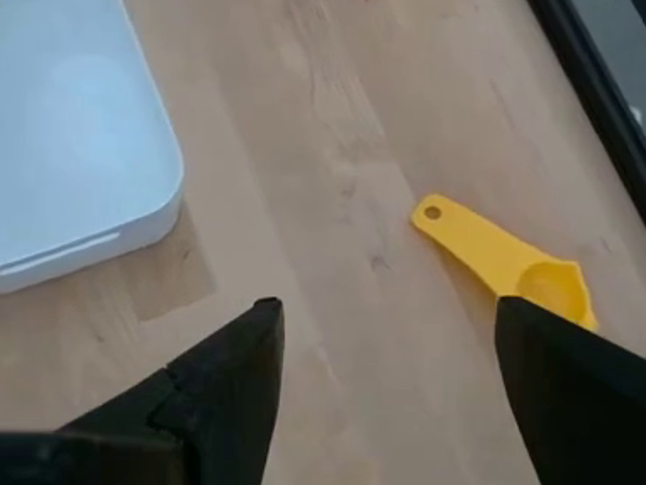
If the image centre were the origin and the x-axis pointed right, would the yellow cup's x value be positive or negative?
Positive.
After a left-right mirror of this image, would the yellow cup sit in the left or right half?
Left.
